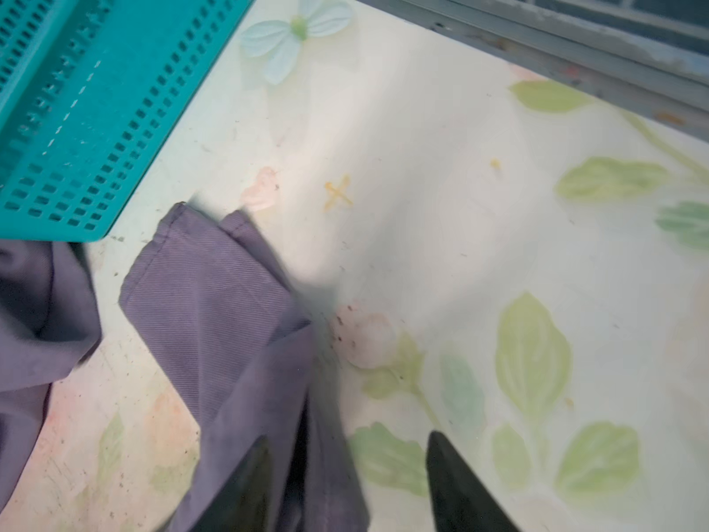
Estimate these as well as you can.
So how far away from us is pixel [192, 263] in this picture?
22.9 cm

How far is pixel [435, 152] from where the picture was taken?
18.7 cm

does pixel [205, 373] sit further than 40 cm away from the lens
no

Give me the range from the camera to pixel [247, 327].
19.9 cm

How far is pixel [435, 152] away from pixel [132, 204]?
28.5 cm

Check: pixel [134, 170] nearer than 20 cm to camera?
no

